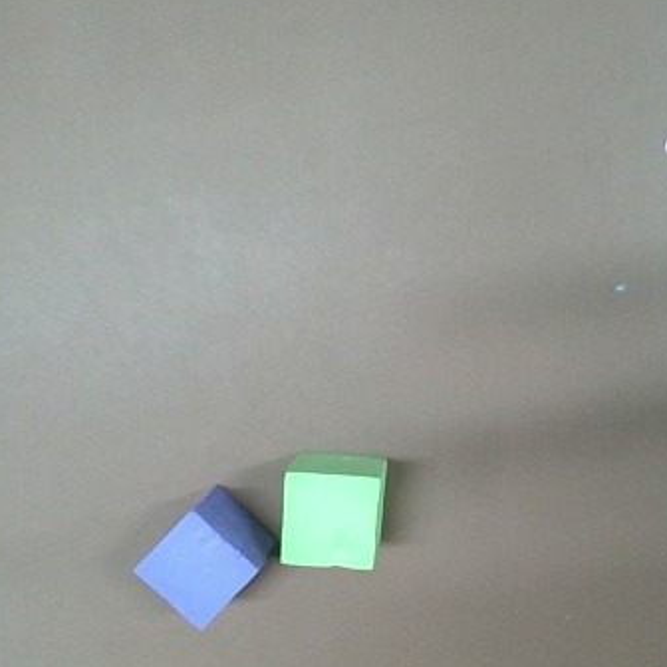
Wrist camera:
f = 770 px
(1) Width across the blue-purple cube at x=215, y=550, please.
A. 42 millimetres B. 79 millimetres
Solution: B. 79 millimetres
